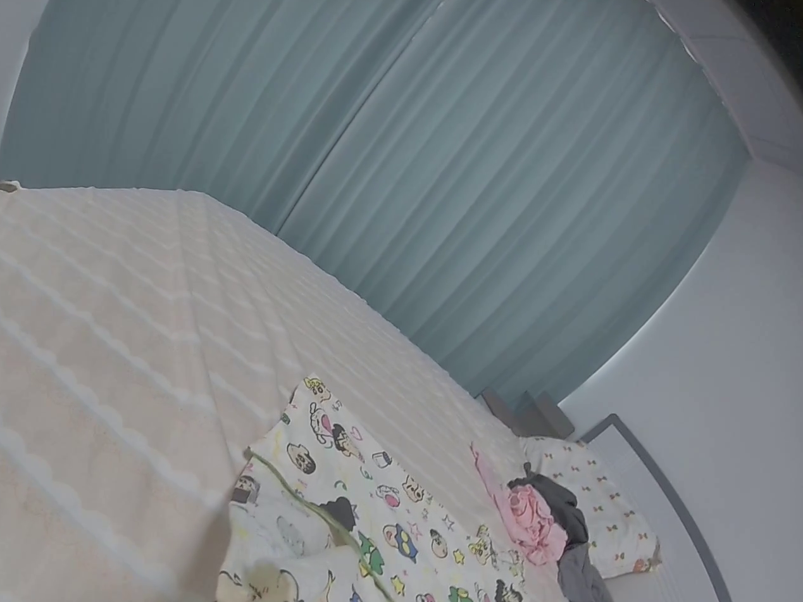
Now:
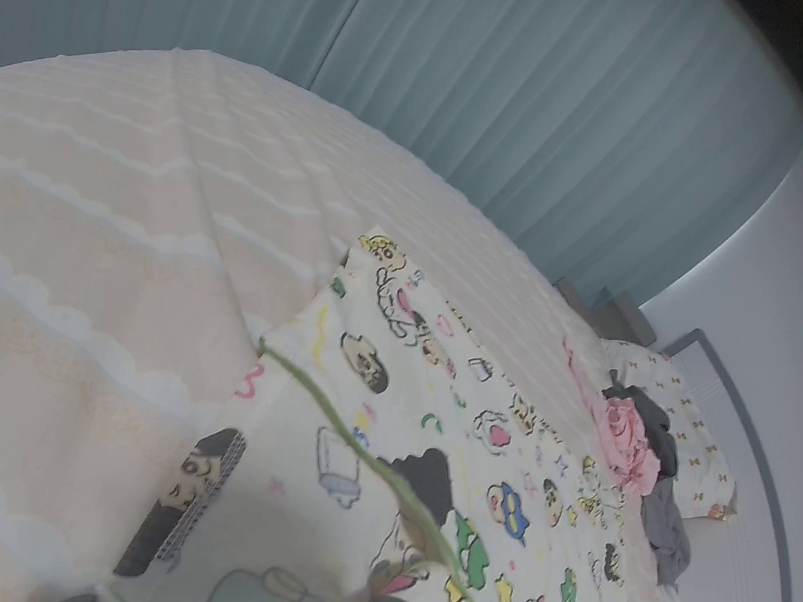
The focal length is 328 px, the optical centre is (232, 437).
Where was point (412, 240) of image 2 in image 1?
[339, 381]
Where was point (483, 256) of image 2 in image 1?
[402, 383]
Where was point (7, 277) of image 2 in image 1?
[96, 405]
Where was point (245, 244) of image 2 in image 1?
[227, 395]
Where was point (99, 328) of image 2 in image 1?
[152, 444]
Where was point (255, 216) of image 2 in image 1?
[233, 374]
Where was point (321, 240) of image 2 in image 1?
[274, 391]
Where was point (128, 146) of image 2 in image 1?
[154, 311]
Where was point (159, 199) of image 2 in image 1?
[178, 361]
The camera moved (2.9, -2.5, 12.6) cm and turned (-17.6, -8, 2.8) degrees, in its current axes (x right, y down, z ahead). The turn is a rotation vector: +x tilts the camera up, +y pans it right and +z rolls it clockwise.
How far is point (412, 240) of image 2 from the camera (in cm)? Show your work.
Match in image 1: (339, 381)
Lens distortion: too large to triangulate
Estimated depth: about 32.2 cm
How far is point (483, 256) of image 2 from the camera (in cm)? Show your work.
Match in image 1: (402, 383)
Lens distortion: too large to triangulate
Estimated depth: about 44.8 cm
